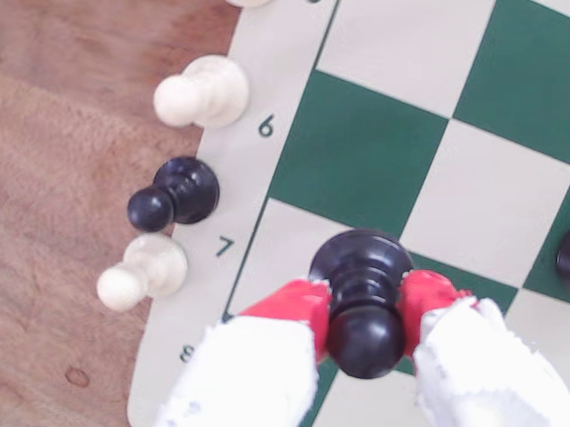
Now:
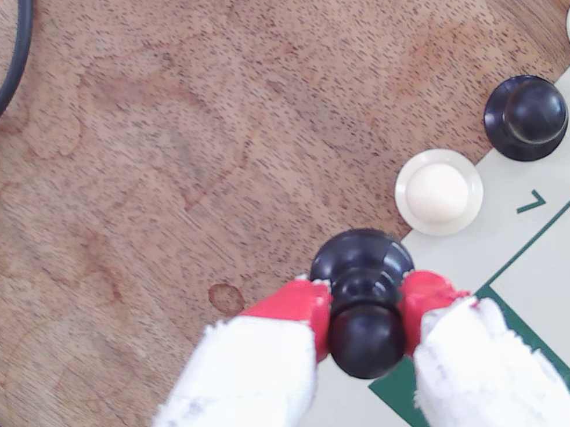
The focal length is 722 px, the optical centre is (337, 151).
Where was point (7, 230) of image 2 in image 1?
out of view
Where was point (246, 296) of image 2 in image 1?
[87, 371]
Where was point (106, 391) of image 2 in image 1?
out of view
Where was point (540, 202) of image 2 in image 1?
[229, 243]
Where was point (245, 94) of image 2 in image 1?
[16, 246]
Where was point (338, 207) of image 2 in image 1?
hidden
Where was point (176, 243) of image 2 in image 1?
[32, 354]
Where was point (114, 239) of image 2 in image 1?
out of view
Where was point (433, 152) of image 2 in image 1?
[136, 241]
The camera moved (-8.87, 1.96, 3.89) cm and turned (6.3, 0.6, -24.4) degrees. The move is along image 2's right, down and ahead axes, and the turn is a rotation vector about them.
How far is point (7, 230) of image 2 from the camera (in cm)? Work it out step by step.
Match in image 1: out of view, so can't triangulate
Estimated depth ≈ 16.8 cm
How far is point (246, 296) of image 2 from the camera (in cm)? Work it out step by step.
Match in image 1: (87, 371)
Lens distortion: too large to triangulate
Estimated depth ≈ 16.2 cm
